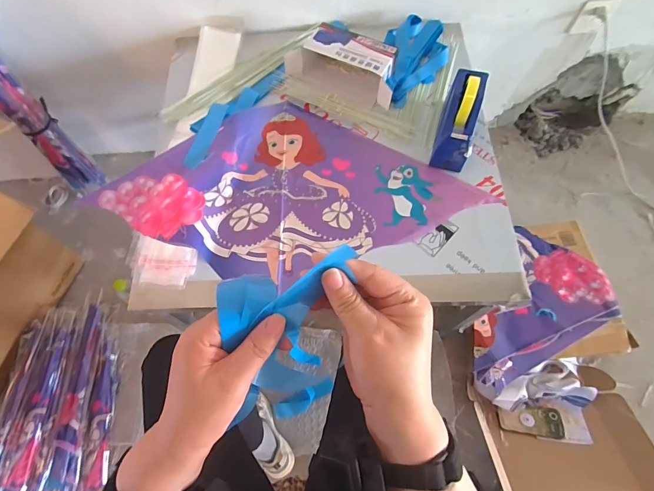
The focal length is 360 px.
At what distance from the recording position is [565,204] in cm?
131.2

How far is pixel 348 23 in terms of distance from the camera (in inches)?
41.02

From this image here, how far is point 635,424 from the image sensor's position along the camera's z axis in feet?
3.029

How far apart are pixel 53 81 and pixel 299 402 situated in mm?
1211

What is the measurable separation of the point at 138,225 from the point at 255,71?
0.493 meters

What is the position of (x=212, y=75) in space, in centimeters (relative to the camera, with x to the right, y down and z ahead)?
(-30.9, -44.8, 96.7)

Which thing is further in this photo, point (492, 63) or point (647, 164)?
point (647, 164)

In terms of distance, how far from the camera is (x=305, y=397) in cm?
98.8

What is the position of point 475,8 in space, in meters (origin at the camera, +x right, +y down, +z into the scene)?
(0.379, -0.612, 1.008)

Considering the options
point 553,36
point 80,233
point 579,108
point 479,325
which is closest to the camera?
point 479,325

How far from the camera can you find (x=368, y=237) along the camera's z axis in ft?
2.482

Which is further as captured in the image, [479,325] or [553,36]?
[553,36]

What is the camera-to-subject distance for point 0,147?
1.166 meters

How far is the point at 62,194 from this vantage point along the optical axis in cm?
125.4

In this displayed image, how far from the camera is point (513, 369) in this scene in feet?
3.137

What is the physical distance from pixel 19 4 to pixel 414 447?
1.361 m

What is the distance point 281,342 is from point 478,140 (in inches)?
30.20

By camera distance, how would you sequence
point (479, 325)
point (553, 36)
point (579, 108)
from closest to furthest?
point (479, 325), point (553, 36), point (579, 108)

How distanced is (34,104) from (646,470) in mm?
1871

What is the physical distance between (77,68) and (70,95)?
92 mm

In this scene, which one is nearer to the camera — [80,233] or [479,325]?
[479,325]

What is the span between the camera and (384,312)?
0.261 meters

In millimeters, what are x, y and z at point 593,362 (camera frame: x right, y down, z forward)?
(770, 345, 1083)
